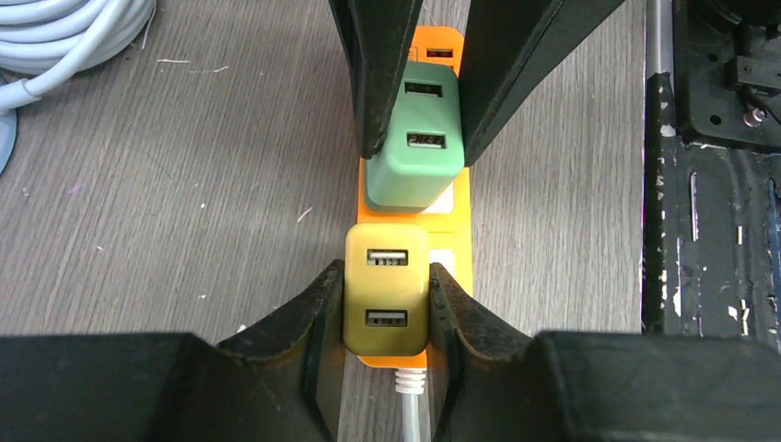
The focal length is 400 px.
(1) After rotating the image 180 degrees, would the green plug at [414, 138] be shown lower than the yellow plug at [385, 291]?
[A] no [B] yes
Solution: B
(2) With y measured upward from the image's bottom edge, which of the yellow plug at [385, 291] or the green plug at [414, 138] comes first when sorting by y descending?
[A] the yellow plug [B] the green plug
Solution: B
